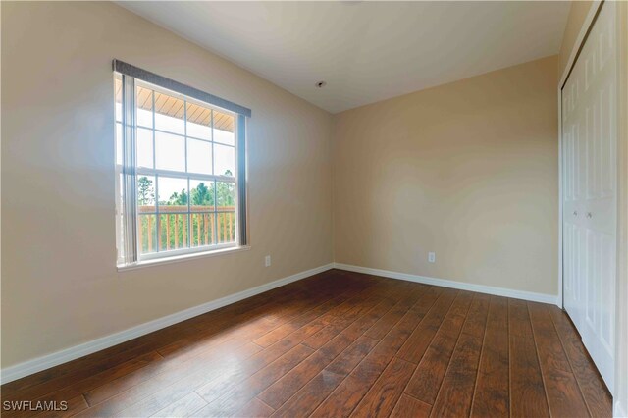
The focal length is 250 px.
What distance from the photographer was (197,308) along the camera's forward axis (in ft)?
7.88

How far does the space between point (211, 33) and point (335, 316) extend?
9.22 feet

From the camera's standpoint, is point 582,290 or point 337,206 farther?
point 337,206

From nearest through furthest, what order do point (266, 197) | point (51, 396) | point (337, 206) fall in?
1. point (51, 396)
2. point (266, 197)
3. point (337, 206)

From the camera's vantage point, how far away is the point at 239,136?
9.27 feet

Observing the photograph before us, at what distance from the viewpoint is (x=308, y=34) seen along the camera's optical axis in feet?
7.37

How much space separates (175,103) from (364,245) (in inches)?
118

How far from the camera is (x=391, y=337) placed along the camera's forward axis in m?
1.99

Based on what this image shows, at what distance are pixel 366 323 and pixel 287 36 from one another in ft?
8.76

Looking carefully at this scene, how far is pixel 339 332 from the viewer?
208 centimetres

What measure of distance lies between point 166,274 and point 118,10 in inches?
83.0

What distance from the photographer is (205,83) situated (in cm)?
246

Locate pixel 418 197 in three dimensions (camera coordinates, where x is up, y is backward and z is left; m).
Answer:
(0.15, -3.36, -1.40)

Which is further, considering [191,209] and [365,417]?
[191,209]

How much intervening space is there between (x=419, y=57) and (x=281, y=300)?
9.70 ft

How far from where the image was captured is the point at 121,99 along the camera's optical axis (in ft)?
6.43

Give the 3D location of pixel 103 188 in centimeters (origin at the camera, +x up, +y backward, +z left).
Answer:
(15, -185, 155)

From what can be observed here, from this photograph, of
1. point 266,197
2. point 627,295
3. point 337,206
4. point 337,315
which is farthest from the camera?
point 337,206

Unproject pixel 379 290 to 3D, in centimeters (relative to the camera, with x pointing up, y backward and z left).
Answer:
(-100, -305, -79)

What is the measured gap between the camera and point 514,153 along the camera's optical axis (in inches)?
107

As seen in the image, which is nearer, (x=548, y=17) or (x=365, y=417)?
(x=365, y=417)

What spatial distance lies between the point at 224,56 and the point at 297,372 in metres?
2.89

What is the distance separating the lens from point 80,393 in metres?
1.40
